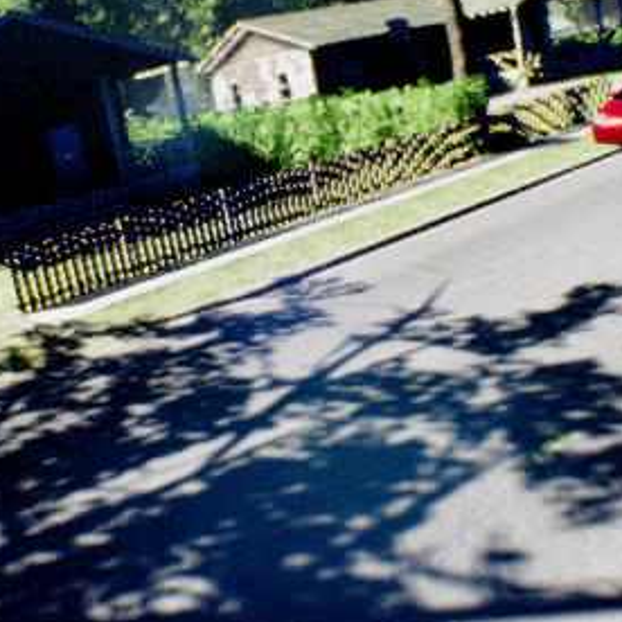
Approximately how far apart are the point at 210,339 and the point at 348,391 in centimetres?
296

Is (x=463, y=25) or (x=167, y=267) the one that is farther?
(x=463, y=25)

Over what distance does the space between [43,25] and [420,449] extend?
17674 mm

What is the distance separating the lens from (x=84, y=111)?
25.7 meters

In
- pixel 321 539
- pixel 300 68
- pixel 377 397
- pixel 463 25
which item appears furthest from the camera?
pixel 300 68

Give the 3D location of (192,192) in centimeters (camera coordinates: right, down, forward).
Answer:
(-405, -407, 2369)

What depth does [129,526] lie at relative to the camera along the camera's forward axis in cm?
645

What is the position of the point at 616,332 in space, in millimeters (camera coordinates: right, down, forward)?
(3342, 155, 8556)

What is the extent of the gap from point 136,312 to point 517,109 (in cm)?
1407

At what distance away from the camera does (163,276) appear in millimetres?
14110

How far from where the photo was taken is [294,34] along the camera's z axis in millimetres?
36166

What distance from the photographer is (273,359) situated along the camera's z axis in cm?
940

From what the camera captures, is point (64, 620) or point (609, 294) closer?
point (64, 620)

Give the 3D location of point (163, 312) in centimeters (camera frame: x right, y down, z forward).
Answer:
(-248, -4, 1183)

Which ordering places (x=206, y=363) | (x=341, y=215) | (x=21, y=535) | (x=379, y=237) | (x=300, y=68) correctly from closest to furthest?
1. (x=21, y=535)
2. (x=206, y=363)
3. (x=379, y=237)
4. (x=341, y=215)
5. (x=300, y=68)

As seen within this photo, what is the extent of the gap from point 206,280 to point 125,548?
24.6ft

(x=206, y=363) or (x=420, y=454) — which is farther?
(x=206, y=363)

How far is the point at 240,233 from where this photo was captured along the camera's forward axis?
15967 millimetres

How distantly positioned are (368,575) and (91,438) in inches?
154

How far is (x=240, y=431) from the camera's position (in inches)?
305

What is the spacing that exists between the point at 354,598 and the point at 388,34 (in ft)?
117

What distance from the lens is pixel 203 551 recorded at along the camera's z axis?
19.6 ft

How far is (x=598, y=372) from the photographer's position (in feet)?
25.4
